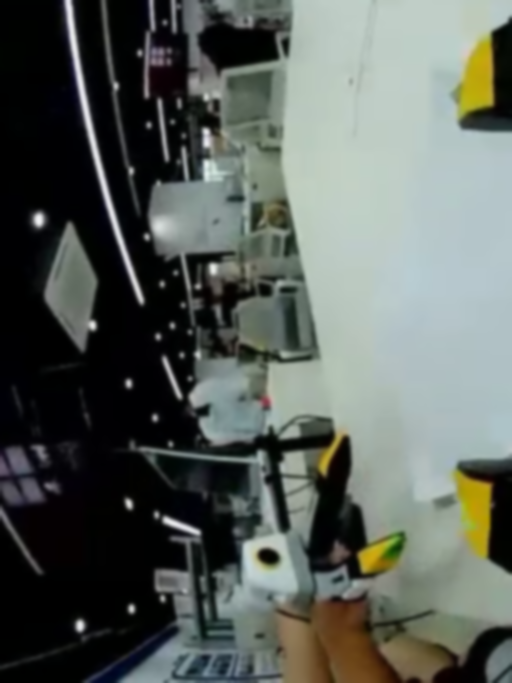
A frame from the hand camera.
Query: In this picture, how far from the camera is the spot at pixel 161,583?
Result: 166 inches
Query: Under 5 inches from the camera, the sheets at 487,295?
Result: No
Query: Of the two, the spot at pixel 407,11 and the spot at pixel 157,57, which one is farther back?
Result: The spot at pixel 157,57
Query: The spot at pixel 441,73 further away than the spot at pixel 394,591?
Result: No
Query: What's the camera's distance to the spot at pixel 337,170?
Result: 21 inches
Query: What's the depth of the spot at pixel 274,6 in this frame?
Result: 66 inches
